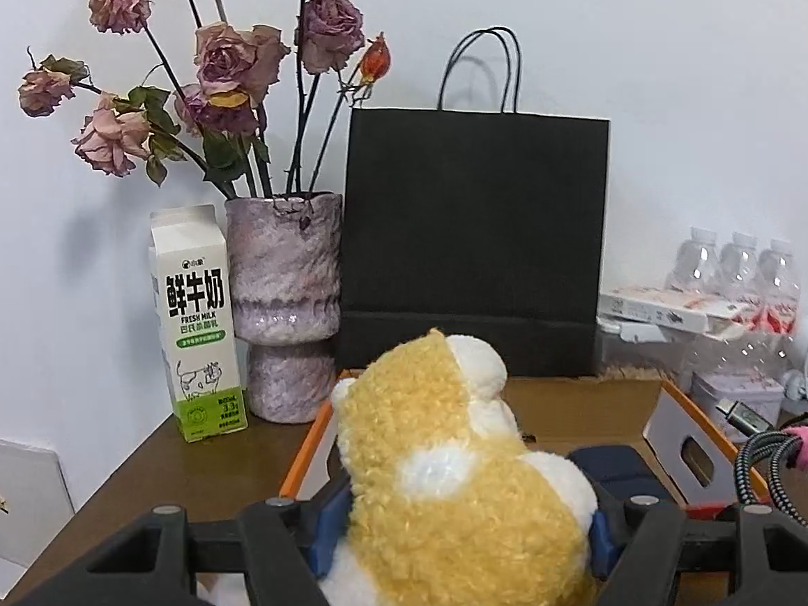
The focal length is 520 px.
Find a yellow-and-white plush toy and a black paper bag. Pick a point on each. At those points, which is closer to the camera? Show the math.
Yellow-and-white plush toy: pixel (468, 526), depth: about 10.4 cm
Black paper bag: pixel (472, 224), depth: about 48.6 cm
Compare the depths: 10.4 < 48.6
Closer to the camera: yellow-and-white plush toy
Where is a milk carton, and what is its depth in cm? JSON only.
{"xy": [189, 264], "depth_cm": 44.2}
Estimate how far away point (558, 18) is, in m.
0.519
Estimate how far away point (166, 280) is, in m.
0.431
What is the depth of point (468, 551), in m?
0.101
